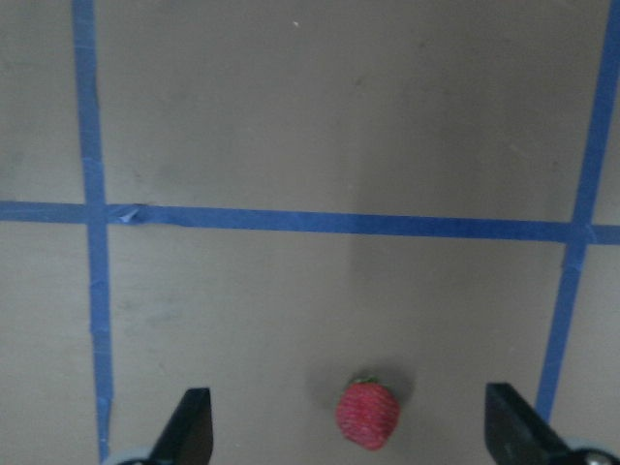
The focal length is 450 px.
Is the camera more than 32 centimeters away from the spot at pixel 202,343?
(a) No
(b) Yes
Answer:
(a)
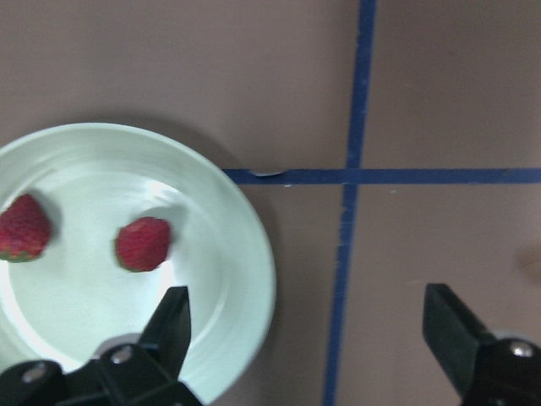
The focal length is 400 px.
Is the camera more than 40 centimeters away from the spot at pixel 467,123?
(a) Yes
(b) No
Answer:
(b)
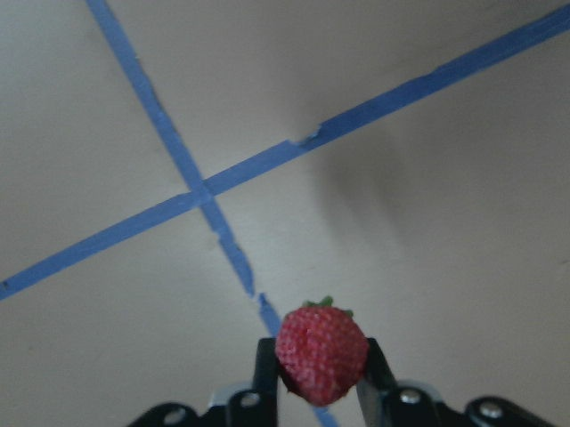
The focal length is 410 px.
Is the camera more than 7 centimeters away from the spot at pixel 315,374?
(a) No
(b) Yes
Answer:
(b)
